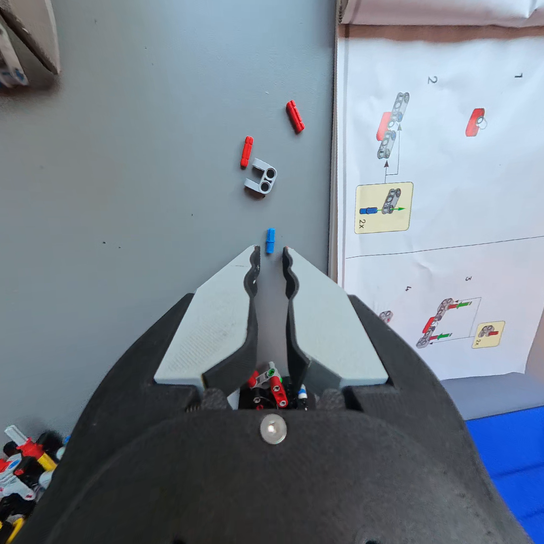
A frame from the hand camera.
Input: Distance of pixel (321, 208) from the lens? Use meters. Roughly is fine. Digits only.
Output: 0.15
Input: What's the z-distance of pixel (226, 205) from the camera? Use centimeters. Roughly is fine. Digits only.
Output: 14
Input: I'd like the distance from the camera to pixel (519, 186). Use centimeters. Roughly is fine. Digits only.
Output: 16
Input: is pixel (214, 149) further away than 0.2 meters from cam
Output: No
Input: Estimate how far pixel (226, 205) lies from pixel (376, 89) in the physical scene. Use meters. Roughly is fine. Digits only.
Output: 0.11
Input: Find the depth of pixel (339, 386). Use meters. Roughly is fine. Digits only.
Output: 0.06
